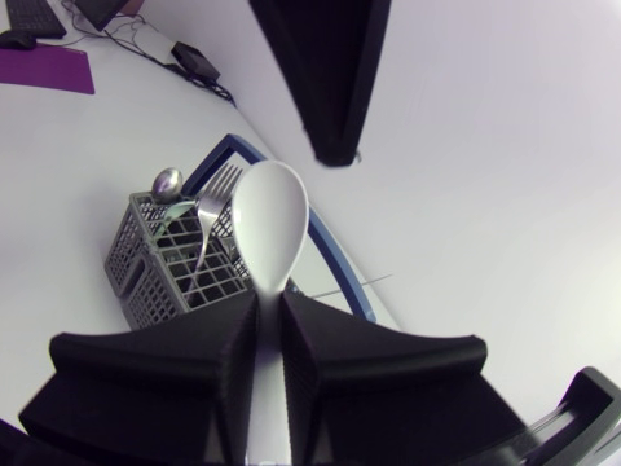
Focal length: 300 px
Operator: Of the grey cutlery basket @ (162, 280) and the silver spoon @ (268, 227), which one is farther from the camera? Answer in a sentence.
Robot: Of the pair the silver spoon @ (268, 227) and the grey cutlery basket @ (162, 280), the one farther out is the grey cutlery basket.
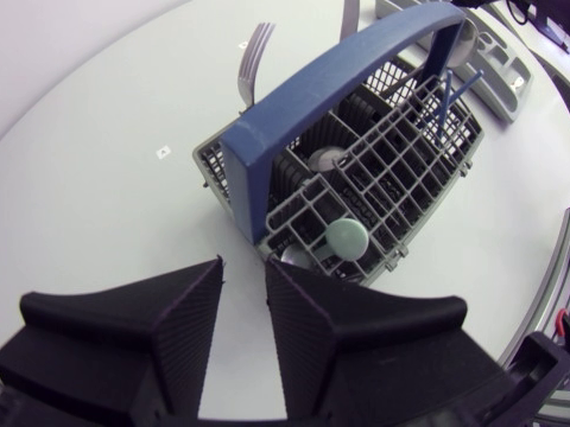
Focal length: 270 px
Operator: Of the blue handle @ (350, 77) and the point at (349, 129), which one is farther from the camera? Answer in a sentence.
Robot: Of the pair the point at (349, 129) and the blue handle @ (350, 77), the one farther out is the point at (349, 129).
